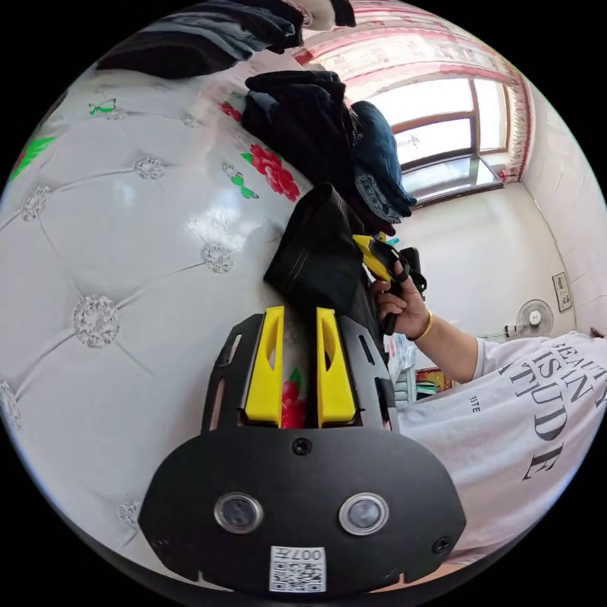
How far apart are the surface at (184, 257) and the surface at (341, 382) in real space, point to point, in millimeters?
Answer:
Just about 143 mm.
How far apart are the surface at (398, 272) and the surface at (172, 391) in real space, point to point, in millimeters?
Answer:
Just about 299 mm.
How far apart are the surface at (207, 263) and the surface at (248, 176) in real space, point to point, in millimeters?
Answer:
Just about 170 mm.
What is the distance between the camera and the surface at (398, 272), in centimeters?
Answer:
Depth: 24.8 cm.
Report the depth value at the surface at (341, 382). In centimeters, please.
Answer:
It's roughly 7.4 cm from the lens.
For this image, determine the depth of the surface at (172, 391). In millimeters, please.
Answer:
That's 92 mm.
